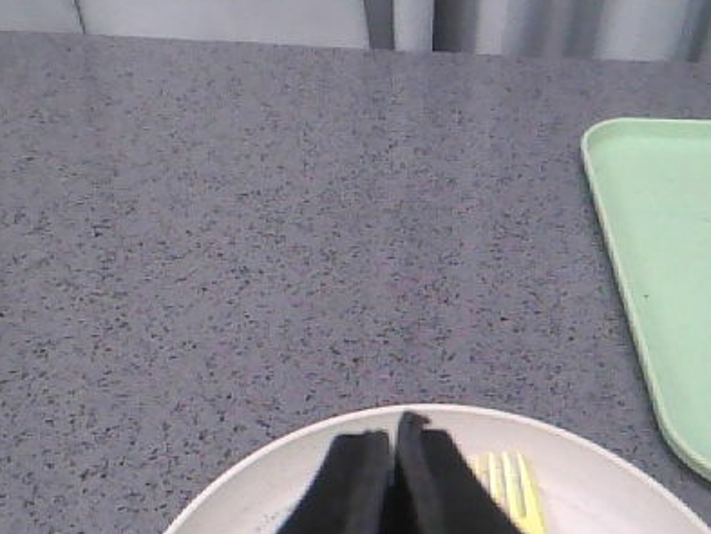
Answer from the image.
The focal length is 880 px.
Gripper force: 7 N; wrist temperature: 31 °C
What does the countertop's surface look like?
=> It is grey with dark speckles all over.
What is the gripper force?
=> The gripper force is 7 N.
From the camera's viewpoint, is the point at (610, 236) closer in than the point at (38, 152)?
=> yes
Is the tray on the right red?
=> No, it's light green.
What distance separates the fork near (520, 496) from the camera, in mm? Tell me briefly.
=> The camera is 311 millimeters from the fork near (520, 496).
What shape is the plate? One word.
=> Round
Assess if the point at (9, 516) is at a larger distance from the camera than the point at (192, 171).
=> no
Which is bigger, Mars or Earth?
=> Earth is bigger.
